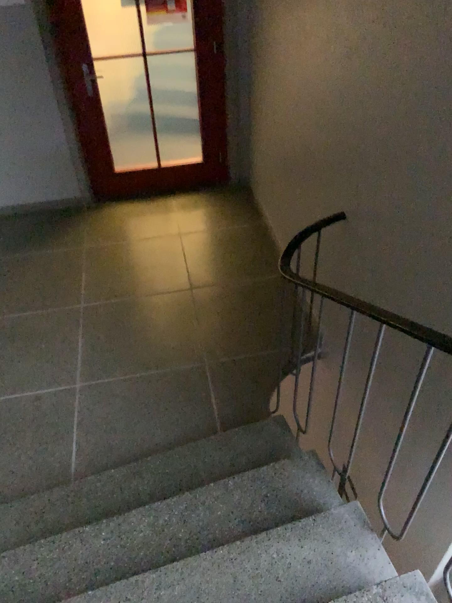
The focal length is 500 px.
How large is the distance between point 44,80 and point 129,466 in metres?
2.83

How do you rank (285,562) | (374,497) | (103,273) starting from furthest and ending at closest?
1. (103,273)
2. (374,497)
3. (285,562)

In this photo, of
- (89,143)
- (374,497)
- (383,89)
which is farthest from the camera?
(89,143)

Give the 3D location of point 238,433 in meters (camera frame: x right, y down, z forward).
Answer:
(0.06, 0.66, 2.38)

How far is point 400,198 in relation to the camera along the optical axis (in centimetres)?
175

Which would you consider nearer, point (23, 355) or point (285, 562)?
point (285, 562)

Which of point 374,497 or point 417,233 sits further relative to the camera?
point 374,497

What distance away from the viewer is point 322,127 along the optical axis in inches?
90.9

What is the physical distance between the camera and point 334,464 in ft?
9.37

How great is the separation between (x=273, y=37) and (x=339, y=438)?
2.45 meters

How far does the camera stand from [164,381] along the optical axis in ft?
9.20

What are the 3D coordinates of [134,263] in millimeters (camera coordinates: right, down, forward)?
(-654, -225, 3623)

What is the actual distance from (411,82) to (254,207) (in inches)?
98.8

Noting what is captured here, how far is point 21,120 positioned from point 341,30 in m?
2.60

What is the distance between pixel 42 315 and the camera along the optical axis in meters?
3.23

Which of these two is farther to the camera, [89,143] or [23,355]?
[89,143]

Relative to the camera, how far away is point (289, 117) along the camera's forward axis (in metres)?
2.78

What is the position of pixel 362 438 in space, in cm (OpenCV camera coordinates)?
(65, 68, 239)

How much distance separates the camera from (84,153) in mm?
4039

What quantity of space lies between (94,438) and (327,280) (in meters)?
1.42

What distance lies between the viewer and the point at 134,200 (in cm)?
430

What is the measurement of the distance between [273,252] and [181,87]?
1.51 meters

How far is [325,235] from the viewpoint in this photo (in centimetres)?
251
